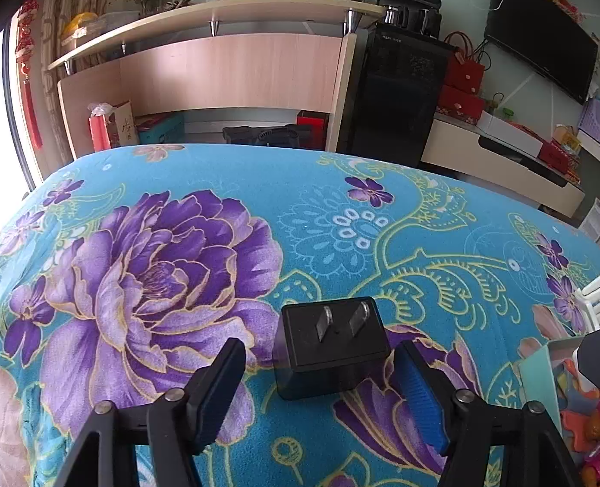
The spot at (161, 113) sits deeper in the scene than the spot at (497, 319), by 43.6 in.
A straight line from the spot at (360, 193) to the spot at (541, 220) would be 11.3 in long.
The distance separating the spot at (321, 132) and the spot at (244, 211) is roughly 45.5 in.
